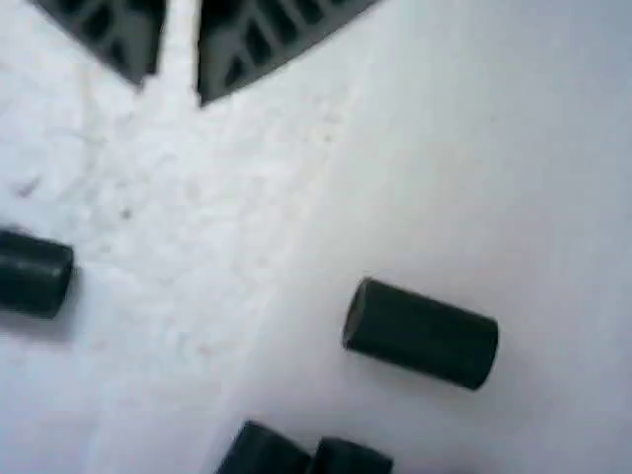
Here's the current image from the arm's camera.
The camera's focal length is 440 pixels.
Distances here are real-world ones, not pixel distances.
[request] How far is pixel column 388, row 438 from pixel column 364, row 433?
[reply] 1.5 cm.
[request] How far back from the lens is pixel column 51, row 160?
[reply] 24.6 cm.
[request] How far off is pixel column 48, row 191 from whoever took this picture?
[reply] 24.7 cm.
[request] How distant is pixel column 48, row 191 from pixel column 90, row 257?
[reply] 4.3 cm.
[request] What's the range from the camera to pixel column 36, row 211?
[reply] 24.8 cm.
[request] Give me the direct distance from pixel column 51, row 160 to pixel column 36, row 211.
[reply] 3.0 cm.
